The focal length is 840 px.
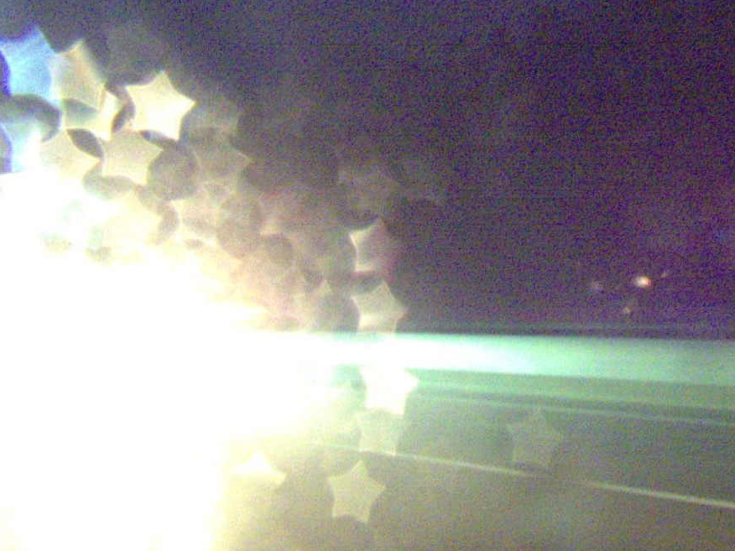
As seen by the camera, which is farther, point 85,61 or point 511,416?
point 511,416

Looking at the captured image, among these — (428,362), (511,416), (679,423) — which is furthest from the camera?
(428,362)

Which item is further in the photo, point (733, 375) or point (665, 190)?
point (665, 190)

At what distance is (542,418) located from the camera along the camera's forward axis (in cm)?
1060

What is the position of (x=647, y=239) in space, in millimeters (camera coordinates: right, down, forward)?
(14995, -1844, 43652)

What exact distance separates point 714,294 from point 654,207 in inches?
311

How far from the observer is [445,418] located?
34.9 ft

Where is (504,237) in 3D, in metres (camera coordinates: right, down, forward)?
(8.65, -2.26, 51.24)

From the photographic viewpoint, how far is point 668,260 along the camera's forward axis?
1671 inches

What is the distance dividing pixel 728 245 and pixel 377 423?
1362 inches

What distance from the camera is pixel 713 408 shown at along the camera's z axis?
10969 mm

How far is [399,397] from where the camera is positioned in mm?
13437

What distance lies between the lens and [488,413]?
1106cm

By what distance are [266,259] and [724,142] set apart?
35971 mm

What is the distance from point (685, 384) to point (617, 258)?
35890mm

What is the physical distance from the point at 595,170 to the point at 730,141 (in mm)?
10701

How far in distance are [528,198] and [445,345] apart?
41.6 m

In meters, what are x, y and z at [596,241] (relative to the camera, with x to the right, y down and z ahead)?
(13.49, -1.93, 47.92)

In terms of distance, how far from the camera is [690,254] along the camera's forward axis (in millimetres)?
41802

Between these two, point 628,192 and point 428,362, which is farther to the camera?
point 628,192

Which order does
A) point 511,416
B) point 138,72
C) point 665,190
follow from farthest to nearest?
1. point 665,190
2. point 511,416
3. point 138,72

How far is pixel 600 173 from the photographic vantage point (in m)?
60.6

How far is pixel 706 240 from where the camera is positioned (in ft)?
135
